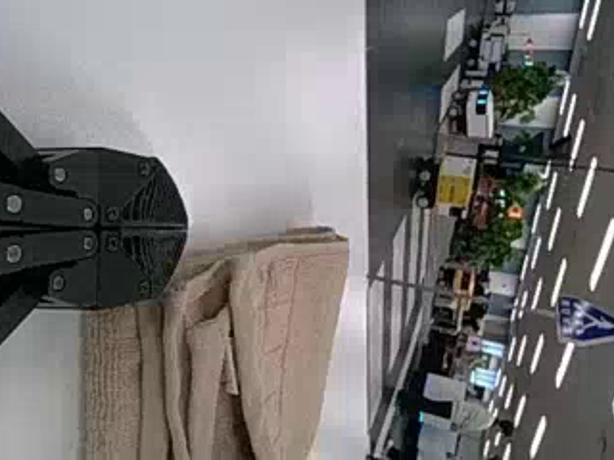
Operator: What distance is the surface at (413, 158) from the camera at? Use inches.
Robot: 196
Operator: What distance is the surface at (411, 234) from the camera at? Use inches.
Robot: 220
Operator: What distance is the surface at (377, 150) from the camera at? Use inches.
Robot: 141
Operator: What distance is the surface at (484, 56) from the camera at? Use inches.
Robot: 323
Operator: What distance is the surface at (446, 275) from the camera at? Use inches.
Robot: 338
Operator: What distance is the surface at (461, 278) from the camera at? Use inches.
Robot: 335
